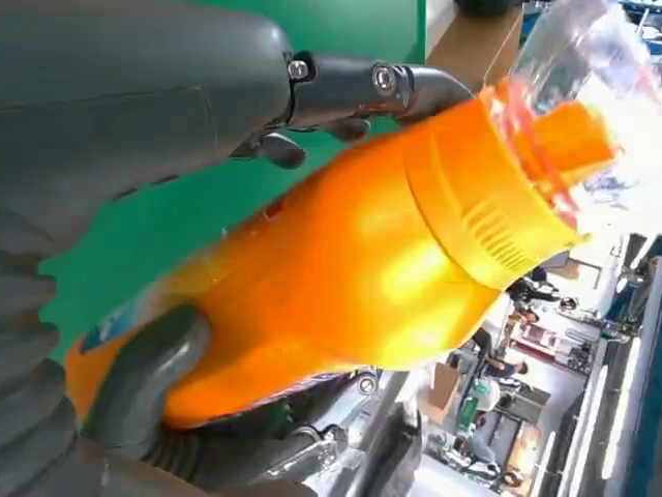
[request] State how much farther from the camera pixel (431,61) is than pixel (224,221). Report lengths in centimeters. Use a full sentence.
[reply] The front-to-back separation from pixel (224,221) back to pixel (431,61) is 33.3 centimeters.
[request] What distance separates pixel (151,232) from the camera? Report lengths in centimeters. Use a full sentence.
[reply] Pixel (151,232) lies at roughly 38.0 centimeters from the camera.
[request] Is distance camera to pixel (172,242) smaller than 17 centimeters? (Y/N)
[reply] N
[request] What distance is pixel (154,245) from the camera at? Report lengths in centimeters. Use a full sentence.
[reply] Pixel (154,245) sits 38.6 centimeters from the camera.
[request] What's the distance between pixel (431,61) and pixel (224,221)? Report lengths in centimeters. Use a full sentence.
[reply] As the crow flies, pixel (431,61) to pixel (224,221) is 54.0 centimeters.
